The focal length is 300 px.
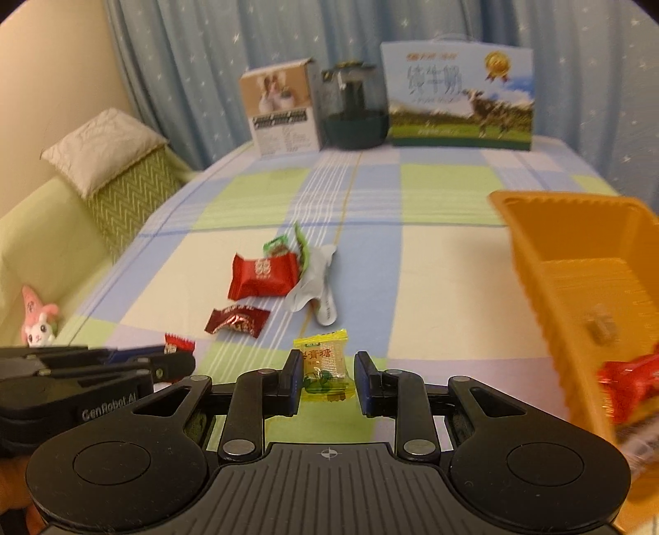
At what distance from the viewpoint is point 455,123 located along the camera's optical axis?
0.464 metres

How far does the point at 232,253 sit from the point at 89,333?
21.3cm

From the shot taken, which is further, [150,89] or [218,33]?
[150,89]

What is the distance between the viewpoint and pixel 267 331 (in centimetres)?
25.7

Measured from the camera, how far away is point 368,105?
19.58 inches

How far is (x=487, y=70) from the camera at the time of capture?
14.99 inches

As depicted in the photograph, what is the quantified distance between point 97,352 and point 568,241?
1.338ft

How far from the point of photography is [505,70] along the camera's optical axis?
368 millimetres

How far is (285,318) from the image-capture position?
0.264 meters

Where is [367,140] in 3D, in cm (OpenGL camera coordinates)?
(7.2, 26.6, -52.1)

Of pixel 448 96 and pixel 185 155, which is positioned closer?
pixel 448 96

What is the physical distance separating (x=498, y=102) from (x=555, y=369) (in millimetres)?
471

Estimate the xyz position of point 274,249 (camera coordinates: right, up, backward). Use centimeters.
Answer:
(-5.6, 3.7, -31.8)

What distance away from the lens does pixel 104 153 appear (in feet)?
2.829

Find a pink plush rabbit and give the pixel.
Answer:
[37,321]

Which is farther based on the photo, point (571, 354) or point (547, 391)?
point (547, 391)

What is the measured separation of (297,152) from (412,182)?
10.71 inches

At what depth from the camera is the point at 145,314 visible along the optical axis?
0.987 feet

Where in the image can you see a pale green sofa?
[50, 247]
